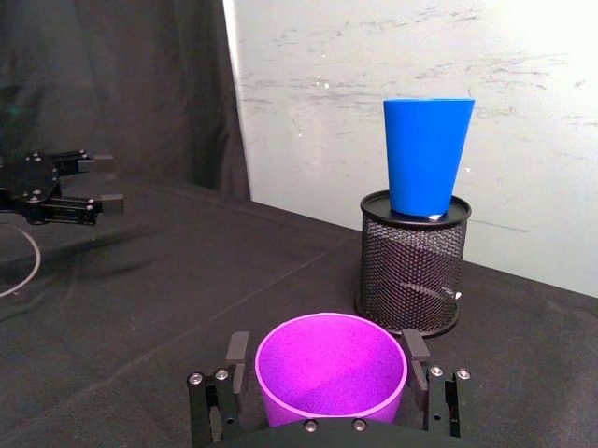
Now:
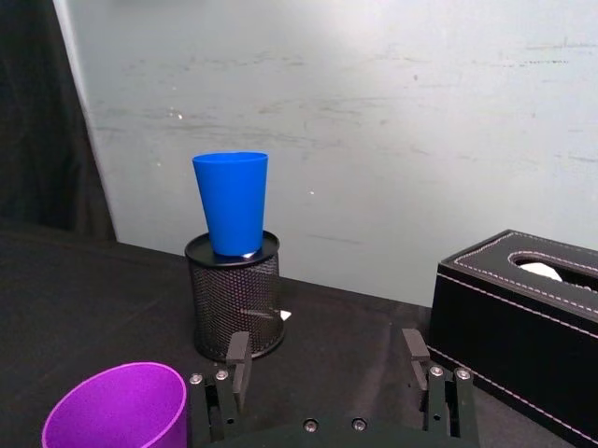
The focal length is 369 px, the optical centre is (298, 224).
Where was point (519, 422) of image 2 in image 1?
out of view
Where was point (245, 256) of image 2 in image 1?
[431, 217]
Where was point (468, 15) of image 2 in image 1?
out of view
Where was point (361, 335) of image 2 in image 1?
[558, 332]
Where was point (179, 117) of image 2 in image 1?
[326, 86]
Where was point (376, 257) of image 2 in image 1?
[542, 248]
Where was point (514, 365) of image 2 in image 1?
out of view
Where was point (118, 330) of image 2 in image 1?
[275, 285]
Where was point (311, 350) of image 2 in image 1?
[494, 339]
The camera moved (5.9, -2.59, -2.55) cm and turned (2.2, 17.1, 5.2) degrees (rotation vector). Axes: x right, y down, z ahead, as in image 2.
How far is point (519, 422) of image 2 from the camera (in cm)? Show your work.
In image 1: out of view, so can't triangulate
Estimated depth ≈ 26.6 cm
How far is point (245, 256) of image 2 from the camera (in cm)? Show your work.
In image 1: (431, 217)
Lens distortion: small
Without the rotation = (431, 217) rotated by (-2.2, -17.1, -5.2) degrees = (315, 225)
Parallax in x = 315 - 245 = 70 px
Pixels from centre = 315 - 298 = 17 px
Depth = (focal length × move right - pixels from centre × move ahead) / parallax = (369 × 5.9 - 17 × (-2.55)) / 70 = (2177.1 - (-43.35)) / 70 = 2220.45 / 70 = 31.7 cm
